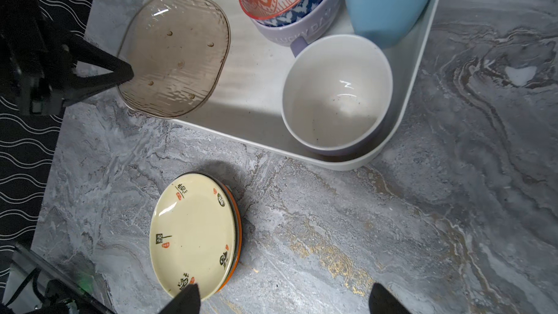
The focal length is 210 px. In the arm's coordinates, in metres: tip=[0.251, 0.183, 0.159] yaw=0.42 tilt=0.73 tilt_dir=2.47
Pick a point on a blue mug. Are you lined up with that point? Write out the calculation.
Blue mug: at (382, 19)
Going straight down, the gripper lands at: (332, 248)
Gap right in the image: about 0.064 m
Gap up in the image: about 0.199 m
Image right, in the arm's axes = (cos(yaw), sin(yaw)) = (cos(0.42), sin(0.42)) = (0.913, 0.408)
Image up, in the arm's axes = (-sin(yaw), cos(yaw)) = (-0.408, 0.913)
Move = gap right * image right + gap up * image up = 0.064 * (0.913, 0.408) + 0.199 * (-0.408, 0.913) = (-0.023, 0.208) m
New position = tip + move = (0.251, 0.183) + (-0.023, 0.208) = (0.228, 0.391) m
Distance to move = sqrt((-0.023)^2 + 0.208^2) = 0.209 m
Lined up (within 0.02 m)? 0.209 >= 0.02, so no
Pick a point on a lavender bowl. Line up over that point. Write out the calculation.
Lavender bowl: at (311, 27)
Going straight down, the gripper lands at: (332, 248)
Gap right in the image: about -0.004 m
Gap up in the image: about 0.217 m
Image right, in the arm's axes = (cos(yaw), sin(yaw)) = (cos(0.42), sin(0.42)) = (0.913, 0.408)
Image up, in the arm's axes = (-sin(yaw), cos(yaw)) = (-0.408, 0.913)
Move = gap right * image right + gap up * image up = -0.004 * (0.913, 0.408) + 0.217 * (-0.408, 0.913) = (-0.092, 0.196) m
New position = tip + move = (0.251, 0.183) + (-0.092, 0.196) = (0.159, 0.379) m
Distance to move = sqrt((-0.092)^2 + 0.196^2) = 0.217 m
Lined up already (within 0.02 m)? 0.217 >= 0.02, so no
